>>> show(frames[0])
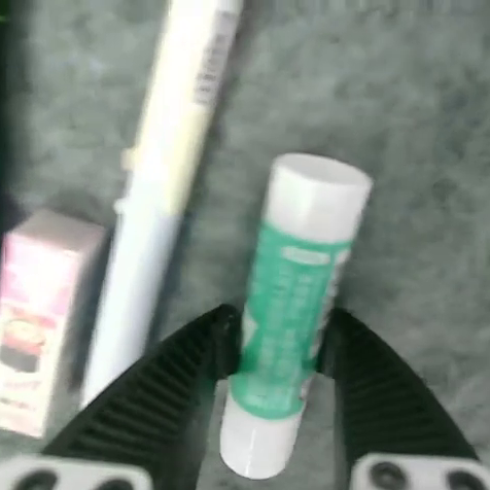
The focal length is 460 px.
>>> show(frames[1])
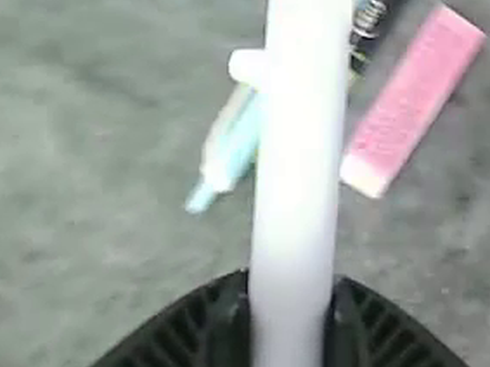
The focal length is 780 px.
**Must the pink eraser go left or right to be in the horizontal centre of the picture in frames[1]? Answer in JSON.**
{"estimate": "left"}

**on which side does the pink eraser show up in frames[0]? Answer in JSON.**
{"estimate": "left"}

